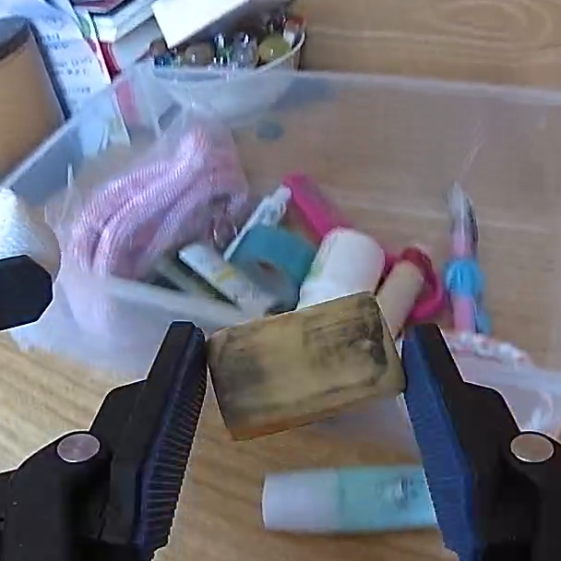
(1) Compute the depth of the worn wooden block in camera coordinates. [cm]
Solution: 11.6 centimeters
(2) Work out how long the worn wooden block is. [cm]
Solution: 4.0 centimeters
